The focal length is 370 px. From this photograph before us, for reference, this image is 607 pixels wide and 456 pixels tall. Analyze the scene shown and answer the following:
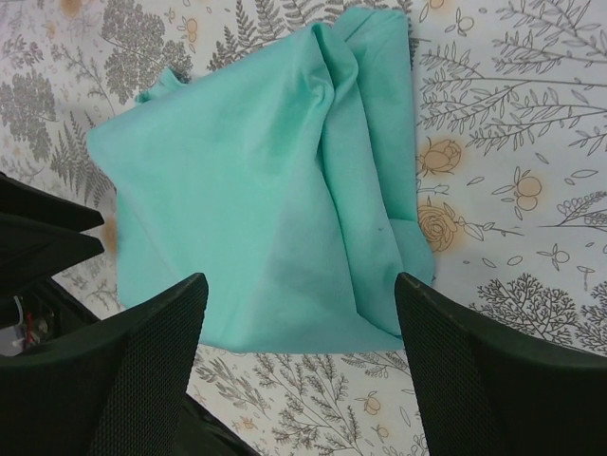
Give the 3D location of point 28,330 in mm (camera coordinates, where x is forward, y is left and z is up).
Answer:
(548, 409, -146)

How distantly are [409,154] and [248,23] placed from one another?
145 mm

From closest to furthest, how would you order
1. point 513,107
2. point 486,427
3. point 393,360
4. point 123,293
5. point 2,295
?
point 486,427, point 513,107, point 393,360, point 2,295, point 123,293

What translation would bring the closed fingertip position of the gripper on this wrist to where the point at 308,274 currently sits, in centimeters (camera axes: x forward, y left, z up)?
(3.4, -0.4, -0.1)

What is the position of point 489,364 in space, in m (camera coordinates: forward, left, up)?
(0.073, -0.037, -0.026)

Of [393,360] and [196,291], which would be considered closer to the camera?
[196,291]

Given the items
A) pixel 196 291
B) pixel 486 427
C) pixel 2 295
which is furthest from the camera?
pixel 2 295

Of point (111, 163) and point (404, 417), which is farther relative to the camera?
point (111, 163)

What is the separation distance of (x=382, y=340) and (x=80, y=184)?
14.75 inches

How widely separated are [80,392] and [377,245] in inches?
5.64

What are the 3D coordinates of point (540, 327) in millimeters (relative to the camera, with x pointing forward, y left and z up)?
(186, -119, -48)

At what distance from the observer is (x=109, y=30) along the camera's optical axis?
1.096 ft

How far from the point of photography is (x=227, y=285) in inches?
8.92

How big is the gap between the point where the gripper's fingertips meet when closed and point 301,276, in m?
0.036

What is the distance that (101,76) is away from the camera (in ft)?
1.156

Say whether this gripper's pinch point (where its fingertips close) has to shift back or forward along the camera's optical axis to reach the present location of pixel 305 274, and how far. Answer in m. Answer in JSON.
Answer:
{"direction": "forward", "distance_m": 0.035}

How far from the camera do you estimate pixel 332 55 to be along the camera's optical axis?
177 millimetres

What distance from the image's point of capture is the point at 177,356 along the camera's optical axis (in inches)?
4.51

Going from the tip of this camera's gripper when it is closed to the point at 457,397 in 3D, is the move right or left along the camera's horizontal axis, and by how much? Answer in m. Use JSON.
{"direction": "right", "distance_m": 0.038}

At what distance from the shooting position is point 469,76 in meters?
0.184

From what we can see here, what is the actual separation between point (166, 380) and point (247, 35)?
230 mm

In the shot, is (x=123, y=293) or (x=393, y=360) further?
(x=123, y=293)

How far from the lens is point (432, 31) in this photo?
190mm

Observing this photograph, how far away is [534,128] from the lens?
173 mm

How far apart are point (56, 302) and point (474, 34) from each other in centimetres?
55.7

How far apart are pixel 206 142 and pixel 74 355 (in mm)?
180

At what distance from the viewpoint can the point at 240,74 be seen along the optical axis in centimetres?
20.4
